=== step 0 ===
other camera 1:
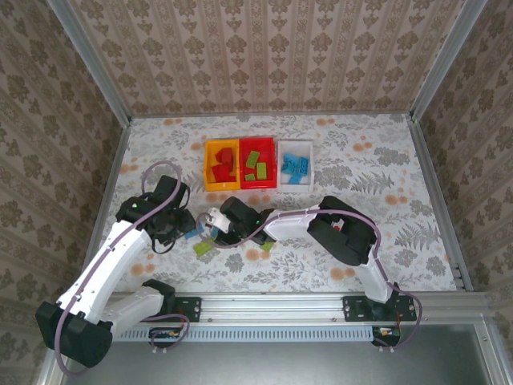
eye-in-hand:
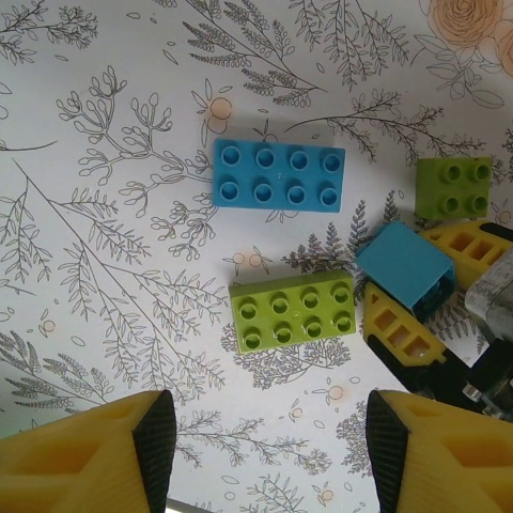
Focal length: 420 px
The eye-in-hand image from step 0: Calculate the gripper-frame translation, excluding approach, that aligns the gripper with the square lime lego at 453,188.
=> 96 mm to the right; 10 mm up.
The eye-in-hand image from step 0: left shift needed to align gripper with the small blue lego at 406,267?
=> No.
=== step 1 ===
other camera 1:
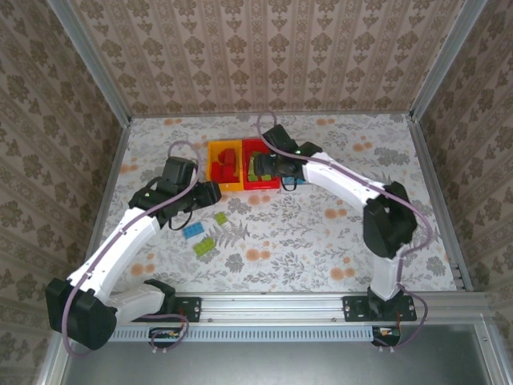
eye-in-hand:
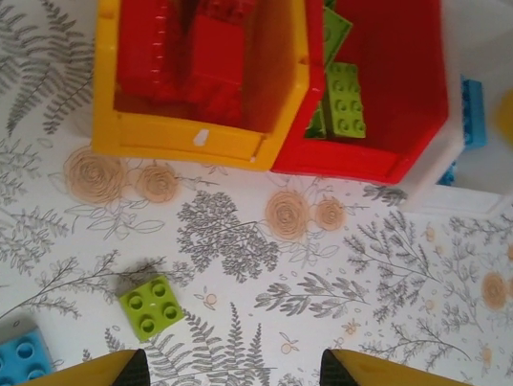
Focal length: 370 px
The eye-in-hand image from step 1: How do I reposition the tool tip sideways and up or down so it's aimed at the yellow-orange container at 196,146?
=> 23 mm to the left; 15 mm up.
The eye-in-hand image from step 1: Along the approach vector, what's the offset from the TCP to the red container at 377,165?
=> 216 mm.
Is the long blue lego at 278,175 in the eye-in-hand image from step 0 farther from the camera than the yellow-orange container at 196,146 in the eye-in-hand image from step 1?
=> No.
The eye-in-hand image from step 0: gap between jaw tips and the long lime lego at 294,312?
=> 121 mm.
